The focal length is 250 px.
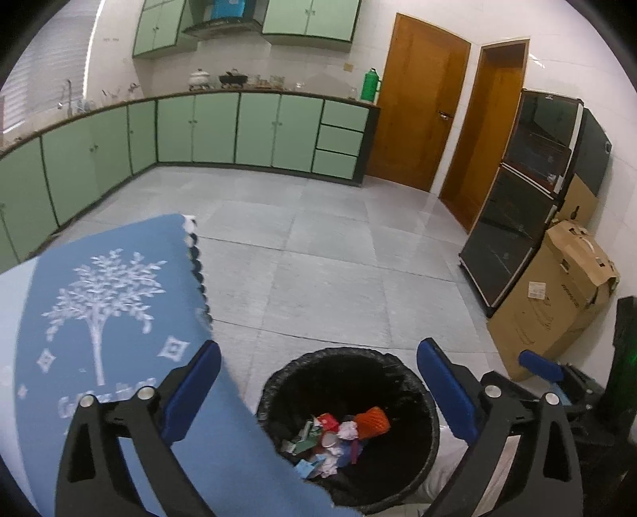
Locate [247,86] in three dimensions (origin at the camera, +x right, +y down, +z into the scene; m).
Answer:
(-0.651, -1.667, 1.679)

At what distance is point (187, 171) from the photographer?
1876 millimetres

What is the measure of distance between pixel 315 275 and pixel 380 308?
320mm

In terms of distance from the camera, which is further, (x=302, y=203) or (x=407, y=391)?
(x=302, y=203)

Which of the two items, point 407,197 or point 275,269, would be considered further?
point 407,197

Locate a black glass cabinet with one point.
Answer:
(518, 199)

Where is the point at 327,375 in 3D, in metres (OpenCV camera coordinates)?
(0.018, 0.217, 0.472)

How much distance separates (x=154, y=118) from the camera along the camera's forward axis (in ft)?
5.34

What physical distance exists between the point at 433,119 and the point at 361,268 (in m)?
2.07

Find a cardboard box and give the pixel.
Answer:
[557,298]

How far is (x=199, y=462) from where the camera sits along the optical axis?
0.13 metres

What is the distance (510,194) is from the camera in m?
0.90

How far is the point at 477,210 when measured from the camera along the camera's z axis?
1.96m

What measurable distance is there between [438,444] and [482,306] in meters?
1.04

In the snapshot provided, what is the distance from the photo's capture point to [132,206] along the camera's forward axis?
1315 mm

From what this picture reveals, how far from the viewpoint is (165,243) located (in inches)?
12.31

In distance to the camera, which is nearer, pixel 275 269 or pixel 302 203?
pixel 275 269

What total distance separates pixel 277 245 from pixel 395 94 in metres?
2.05

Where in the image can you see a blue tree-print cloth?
(104, 302)

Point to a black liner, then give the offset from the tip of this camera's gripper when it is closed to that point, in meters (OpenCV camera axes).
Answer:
[418, 390], offset (0.197, 0.202, 0.281)

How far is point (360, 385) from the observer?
0.49 m
